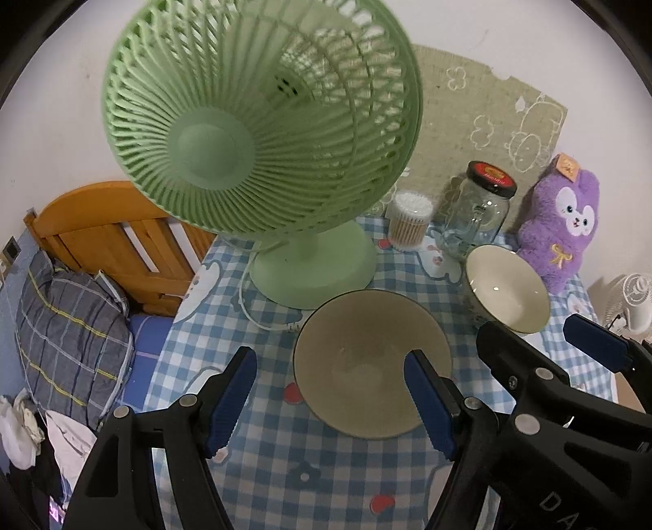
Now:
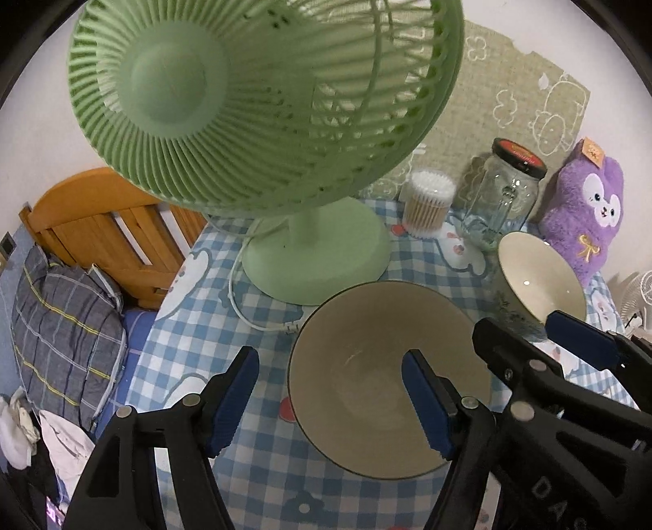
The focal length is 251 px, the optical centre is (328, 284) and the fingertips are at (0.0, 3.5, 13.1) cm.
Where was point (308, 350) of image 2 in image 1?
[307, 346]
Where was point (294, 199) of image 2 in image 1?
[298, 229]
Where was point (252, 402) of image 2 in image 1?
[261, 388]
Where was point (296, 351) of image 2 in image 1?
[297, 346]
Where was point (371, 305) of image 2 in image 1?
[357, 309]
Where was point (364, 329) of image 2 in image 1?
[352, 328]
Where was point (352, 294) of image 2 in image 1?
[343, 300]
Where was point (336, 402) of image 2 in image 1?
[330, 384]
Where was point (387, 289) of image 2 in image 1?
[373, 297]
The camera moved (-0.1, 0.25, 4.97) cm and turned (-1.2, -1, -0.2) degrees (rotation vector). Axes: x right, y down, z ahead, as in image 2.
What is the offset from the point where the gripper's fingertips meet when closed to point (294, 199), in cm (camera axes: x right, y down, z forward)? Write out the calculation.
In image 1: (298, 229)
Lens distortion: too large to triangulate
Depth by eye ≈ 13.2 cm
Right of the camera ≈ -1.9 cm
Down from the camera ≈ -4.7 cm
Offset = (right, down, depth) − fingertips = (-1.9, -4.7, 13.2) − (0.0, 3.5, 13.1) = (-1.9, -8.2, 0.1) cm
Would the fingertips close on that exact spot? no
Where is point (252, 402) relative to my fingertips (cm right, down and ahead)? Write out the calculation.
In image 1: (261, 388)
Lens distortion: too large to triangulate
Depth by eye ≈ 18.2 cm
Right of the camera ≈ -6.2 cm
Down from the camera ≈ 9.6 cm
Offset = (right, down, depth) − fingertips = (-6.2, 9.6, 18.2) − (0.0, 3.5, 13.1) = (-6.2, 6.1, 5.1) cm
Would the fingertips close on that exact spot? no
